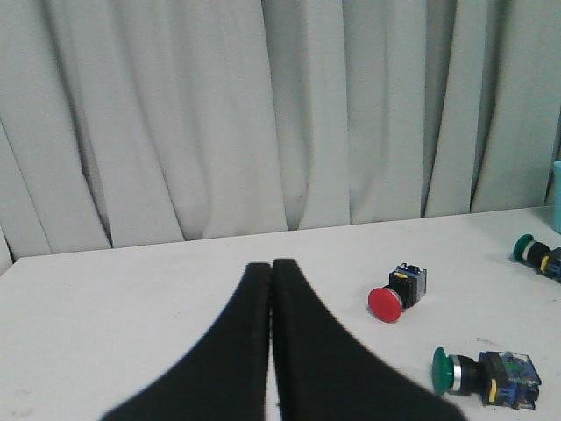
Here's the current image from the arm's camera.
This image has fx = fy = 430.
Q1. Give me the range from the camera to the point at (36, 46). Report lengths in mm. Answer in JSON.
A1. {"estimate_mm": 549}

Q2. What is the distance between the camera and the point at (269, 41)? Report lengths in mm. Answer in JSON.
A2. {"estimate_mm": 589}

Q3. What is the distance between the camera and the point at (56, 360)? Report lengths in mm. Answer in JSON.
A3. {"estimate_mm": 450}

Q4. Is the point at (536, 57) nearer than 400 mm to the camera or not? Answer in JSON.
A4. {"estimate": false}

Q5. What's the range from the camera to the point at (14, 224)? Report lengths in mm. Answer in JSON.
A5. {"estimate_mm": 646}

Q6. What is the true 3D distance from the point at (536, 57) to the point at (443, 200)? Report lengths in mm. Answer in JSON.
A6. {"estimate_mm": 242}

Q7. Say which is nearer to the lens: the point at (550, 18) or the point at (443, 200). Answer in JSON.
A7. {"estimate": "point at (550, 18)"}

